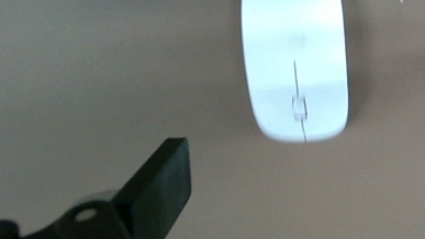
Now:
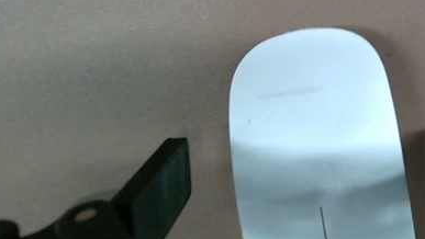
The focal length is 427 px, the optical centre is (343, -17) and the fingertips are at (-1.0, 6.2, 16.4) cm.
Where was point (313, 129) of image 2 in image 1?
[292, 18]
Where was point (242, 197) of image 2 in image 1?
[247, 53]
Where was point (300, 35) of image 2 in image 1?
out of view
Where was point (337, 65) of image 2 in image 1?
out of view
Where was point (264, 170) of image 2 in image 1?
[261, 39]
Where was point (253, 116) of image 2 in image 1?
[256, 8]
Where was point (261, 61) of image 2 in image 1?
out of view
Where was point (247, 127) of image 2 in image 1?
[252, 14]
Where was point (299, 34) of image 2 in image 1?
out of view
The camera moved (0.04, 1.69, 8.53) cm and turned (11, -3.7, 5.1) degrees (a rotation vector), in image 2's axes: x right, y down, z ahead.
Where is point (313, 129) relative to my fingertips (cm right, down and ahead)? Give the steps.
Same point in image 1: (292, 18)
Lens distortion: small
With the camera's turn undone = (292, 18) rotated by (-11, 3.7, -5.1) degrees = (326, 106)
Parallax in y = 106 - 129 = -23 px
Pixels from centre = 106 - (-17) = 123 px
Depth = (focal length * move down - pixels from centre * move ahead) / parallax = (427 * 1.69 - 123 * 8.53) / (-23) = (721.63 - 1049.19) / (-23) = -327.56 / (-23) = 14.2 cm
Right of the camera = (x - centre x) * depth / focal length = (313 - 343) * 14.2 / 427 = -1.0 cm
Down from the camera = (y - centre y) * depth / focal length = (129 - (-17)) * 14.2 / 427 = 4.9 cm
From the fingertips = (right, down, depth) - fingertips = (-1.0, 4.9, 14.2) - (-1.0, 6.2, 16.4) = (0.0, -1.3, -2.2) cm
Between the fingers? maybe
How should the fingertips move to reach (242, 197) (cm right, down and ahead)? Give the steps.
Same point in image 1: (247, 53)
Lens distortion: small
With the camera's turn undone = (247, 53) rotated by (-11, 3.7, -5.1) degrees = (282, 147)
Parallax in y = 147 - 197 = -50 px
Pixels from centre = 147 - (-17) = 164 px
Depth = (focal length * move down - pixels from centre * move ahead) / parallax = (427 * 1.69 - 164 * 8.53) / (-50) = (721.63 - 1398.92) / (-50) = -677.29 / (-50) = 13.5 cm
Right of the camera = (x - centre x) * depth / focal length = (242 - 343) * 13.5 / 427 = -3.2 cm
Down from the camera = (y - centre y) * depth / focal length = (197 - (-17)) * 13.5 / 427 = 6.8 cm
From the fingertips = (right, down, depth) - fingertips = (-3.2, 6.8, 13.5) - (-1.0, 6.2, 16.4) = (-2.2, 0.6, -2.9) cm
Between the fingers? maybe
